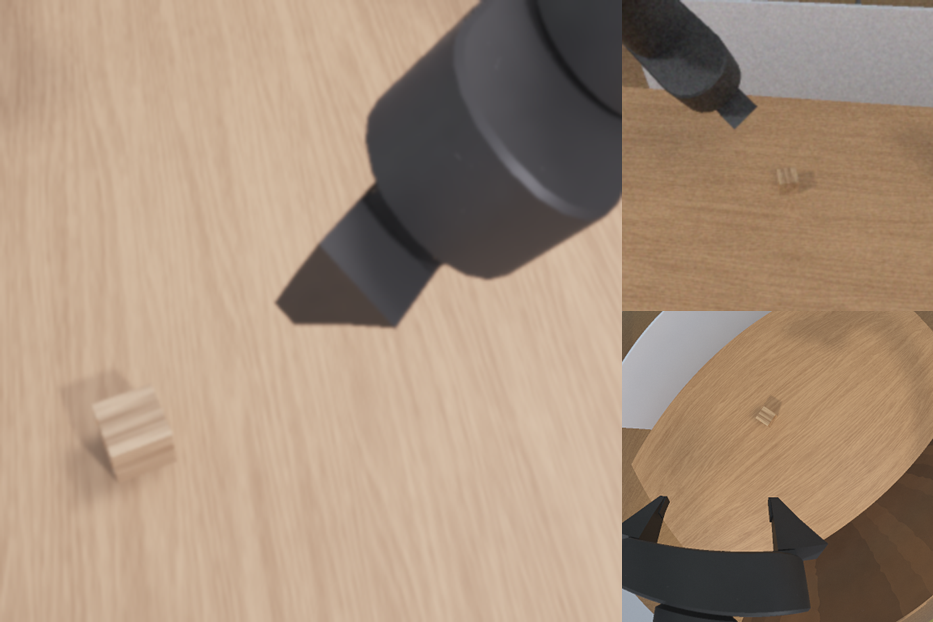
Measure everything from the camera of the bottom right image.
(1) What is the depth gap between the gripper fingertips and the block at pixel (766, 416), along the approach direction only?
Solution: About 26.1 centimetres
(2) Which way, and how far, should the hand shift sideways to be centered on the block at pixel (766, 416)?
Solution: Right by 6.4 centimetres
